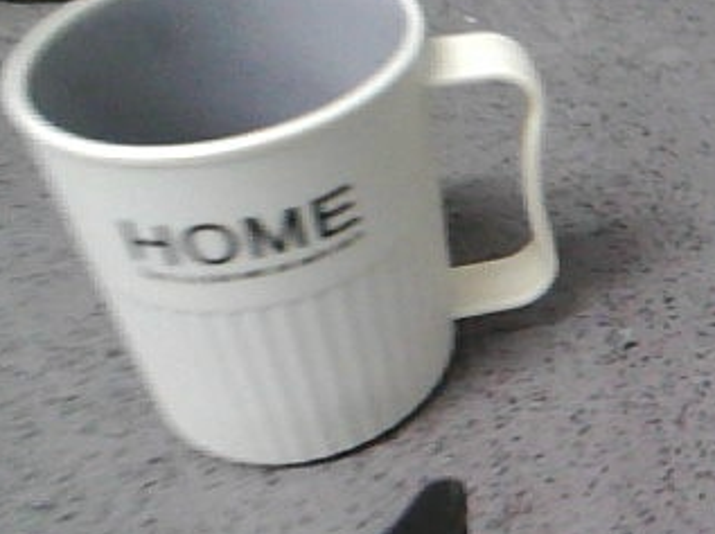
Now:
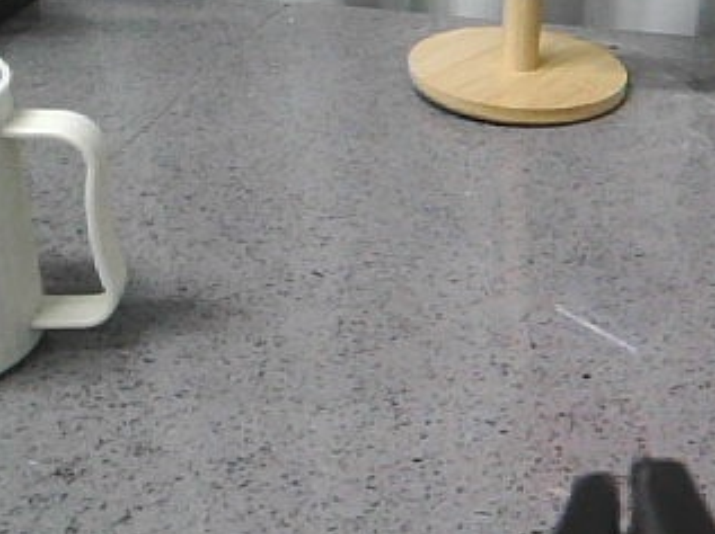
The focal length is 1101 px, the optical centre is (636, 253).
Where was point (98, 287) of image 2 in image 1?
out of view
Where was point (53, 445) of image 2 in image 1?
out of view
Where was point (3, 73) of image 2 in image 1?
out of view
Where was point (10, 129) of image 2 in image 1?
out of view
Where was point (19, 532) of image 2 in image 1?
out of view
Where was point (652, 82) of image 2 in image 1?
out of view
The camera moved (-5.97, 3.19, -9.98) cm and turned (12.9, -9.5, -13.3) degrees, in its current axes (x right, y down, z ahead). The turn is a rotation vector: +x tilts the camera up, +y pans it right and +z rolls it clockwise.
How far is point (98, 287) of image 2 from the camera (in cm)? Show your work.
Same point in image 1: out of view, so can't triangulate
Depth by eye ≈ 40.7 cm
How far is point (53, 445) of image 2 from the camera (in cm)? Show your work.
Same point in image 1: out of view, so can't triangulate
Depth by eye ≈ 33.4 cm
